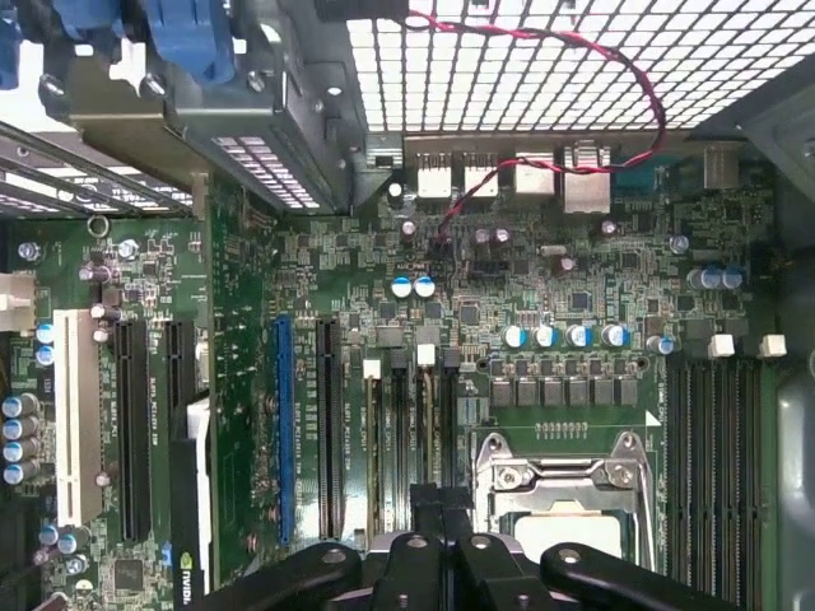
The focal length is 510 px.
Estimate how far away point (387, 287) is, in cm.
20.9
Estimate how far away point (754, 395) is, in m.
0.205
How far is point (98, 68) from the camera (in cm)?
9.9
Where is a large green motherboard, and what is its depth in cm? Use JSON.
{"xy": [354, 388], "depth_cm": 20.9}
